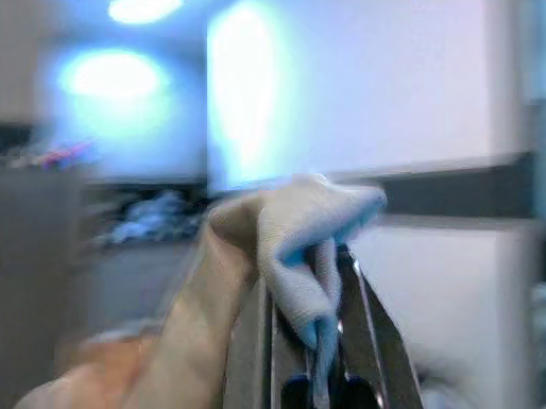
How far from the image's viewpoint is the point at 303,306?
0.07m

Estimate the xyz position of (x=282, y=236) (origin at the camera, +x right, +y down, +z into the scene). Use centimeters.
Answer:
(0.2, 0.6, 8.1)

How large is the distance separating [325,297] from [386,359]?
14mm

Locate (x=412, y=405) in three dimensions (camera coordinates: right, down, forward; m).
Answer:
(0.021, 0.030, 0.066)

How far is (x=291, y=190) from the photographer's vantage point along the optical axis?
3.78 inches

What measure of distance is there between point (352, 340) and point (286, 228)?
0.91 inches

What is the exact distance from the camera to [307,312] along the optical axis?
7.3cm

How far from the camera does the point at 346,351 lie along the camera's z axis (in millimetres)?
73

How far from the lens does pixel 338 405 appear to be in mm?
71

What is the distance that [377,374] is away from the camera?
69 mm

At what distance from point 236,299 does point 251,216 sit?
0.02 meters

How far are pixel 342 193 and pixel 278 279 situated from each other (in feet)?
0.09

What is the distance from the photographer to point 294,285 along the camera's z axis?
7.5 centimetres

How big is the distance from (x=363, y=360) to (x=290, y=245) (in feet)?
0.08

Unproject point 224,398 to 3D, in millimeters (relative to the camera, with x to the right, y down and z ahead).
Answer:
(-8, 33, 74)

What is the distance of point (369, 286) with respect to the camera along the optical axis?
80 mm

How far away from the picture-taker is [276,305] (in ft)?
0.26
